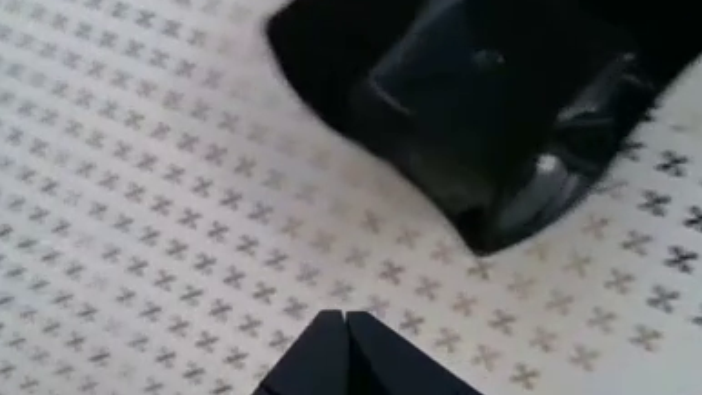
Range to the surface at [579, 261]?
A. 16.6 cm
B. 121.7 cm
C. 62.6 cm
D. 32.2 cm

A

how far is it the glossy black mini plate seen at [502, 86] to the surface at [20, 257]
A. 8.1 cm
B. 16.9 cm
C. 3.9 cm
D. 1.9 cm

B

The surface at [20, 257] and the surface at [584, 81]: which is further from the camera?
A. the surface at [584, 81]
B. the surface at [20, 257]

B

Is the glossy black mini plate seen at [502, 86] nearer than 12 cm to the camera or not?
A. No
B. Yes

A

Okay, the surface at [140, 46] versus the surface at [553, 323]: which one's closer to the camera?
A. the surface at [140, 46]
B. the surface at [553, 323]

B

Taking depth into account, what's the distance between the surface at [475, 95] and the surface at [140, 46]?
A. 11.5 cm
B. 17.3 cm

A

